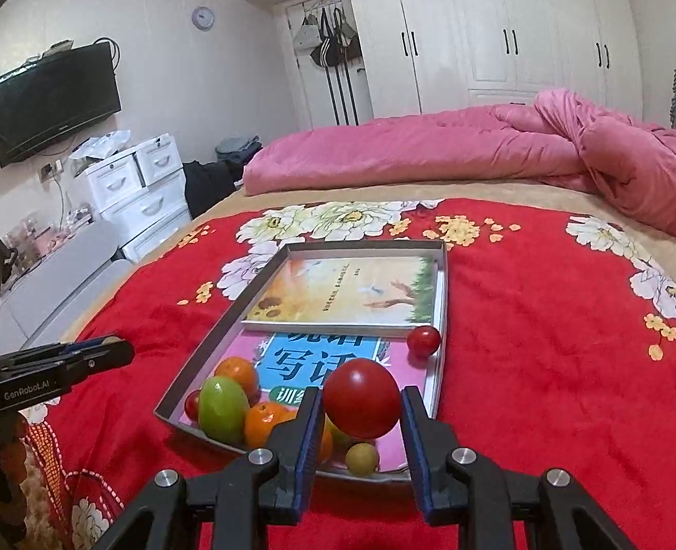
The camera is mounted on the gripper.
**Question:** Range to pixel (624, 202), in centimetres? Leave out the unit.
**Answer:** 41

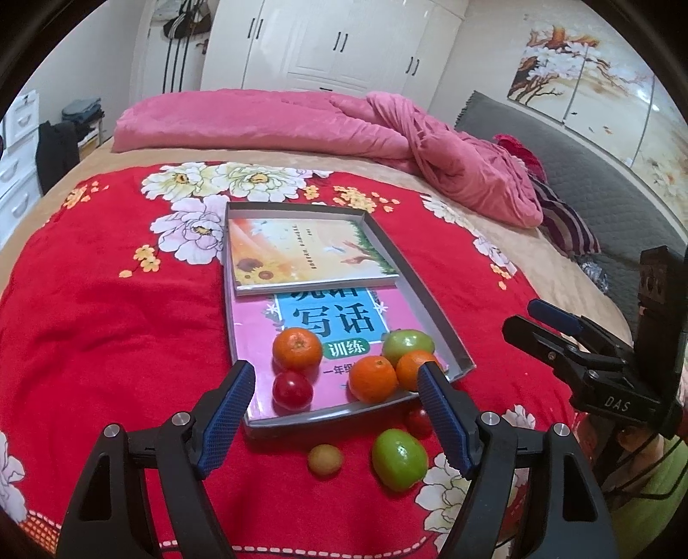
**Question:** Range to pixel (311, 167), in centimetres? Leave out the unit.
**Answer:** 59

